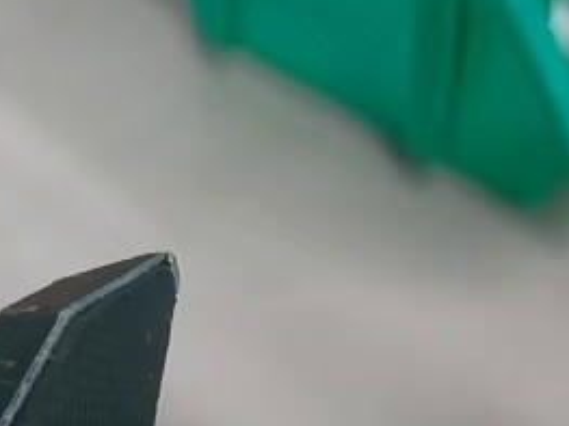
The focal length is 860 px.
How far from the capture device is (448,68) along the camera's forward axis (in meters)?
0.220

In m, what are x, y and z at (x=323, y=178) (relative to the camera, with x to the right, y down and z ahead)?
(0.012, -0.010, 0.255)

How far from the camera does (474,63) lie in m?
0.215

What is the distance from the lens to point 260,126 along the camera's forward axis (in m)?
0.275

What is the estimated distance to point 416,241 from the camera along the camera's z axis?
9.21 inches

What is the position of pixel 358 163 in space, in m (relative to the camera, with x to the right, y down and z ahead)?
(0.023, -0.015, 0.259)

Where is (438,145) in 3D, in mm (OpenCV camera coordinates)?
(44, -19, 243)

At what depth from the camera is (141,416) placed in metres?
0.090

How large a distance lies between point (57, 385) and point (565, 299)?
0.169 metres

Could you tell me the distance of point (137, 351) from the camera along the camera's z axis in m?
0.090

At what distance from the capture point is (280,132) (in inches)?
10.70

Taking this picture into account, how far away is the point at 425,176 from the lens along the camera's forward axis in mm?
253

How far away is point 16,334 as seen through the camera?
7.5 centimetres
